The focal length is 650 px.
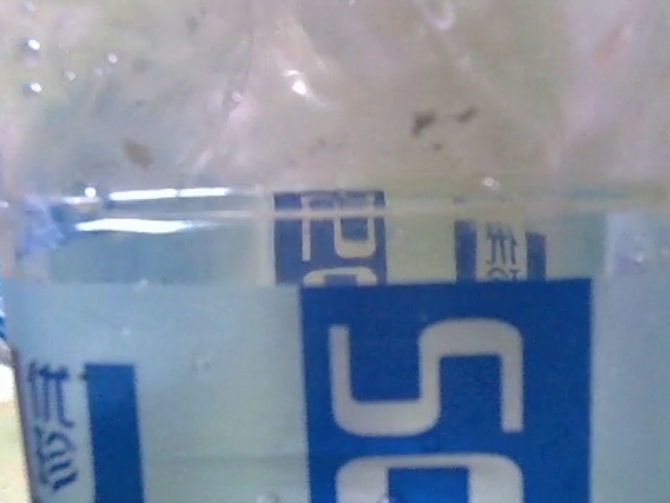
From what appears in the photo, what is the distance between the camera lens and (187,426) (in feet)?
0.16

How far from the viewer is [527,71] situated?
0.16 meters

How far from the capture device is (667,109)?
14.8cm

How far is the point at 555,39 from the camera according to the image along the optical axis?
0.518ft

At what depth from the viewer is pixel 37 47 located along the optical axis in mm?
246

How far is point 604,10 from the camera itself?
0.505ft

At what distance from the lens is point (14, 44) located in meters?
0.25

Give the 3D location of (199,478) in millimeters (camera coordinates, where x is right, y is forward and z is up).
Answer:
(-10, 49, -17)

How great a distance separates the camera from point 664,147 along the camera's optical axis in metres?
0.15

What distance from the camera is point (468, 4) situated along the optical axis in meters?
0.17
